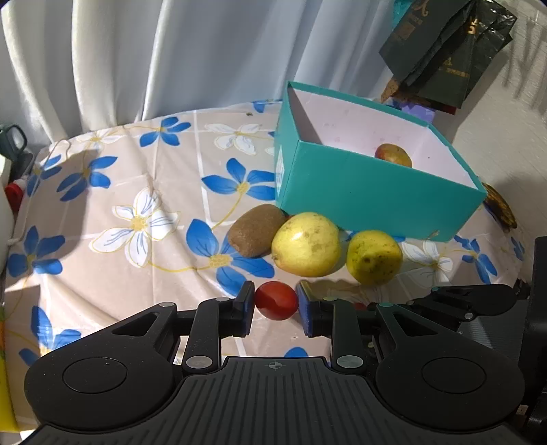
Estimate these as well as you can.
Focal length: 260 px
Check this for me: is the kiwi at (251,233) wider than 2.3 cm? Answer yes or no.
=> yes
Looking at the gripper camera image, is the large yellow fruit at (306,248) wider than 4 cm? Answer yes or no.
=> yes
Which vertical direction in the frame gets the kiwi over to the teal cardboard box at (329,135)?
=> up
To get to the cherry tomato at (276,300), which way along the depth axis does the teal cardboard box at (329,135) move, closer to the camera or farther from it?
=> closer
Measured from the camera's view, what's the offset of the cherry tomato at (276,300) from the kiwi at (251,233) in left/right, up/down and forward/back? Use cm.
=> right 2.2 cm / down 3.4 cm / back 10.6 cm
In this photo, which way must the teal cardboard box at (329,135) travel vertically to reach the large yellow fruit at (306,248): up or down?
=> down
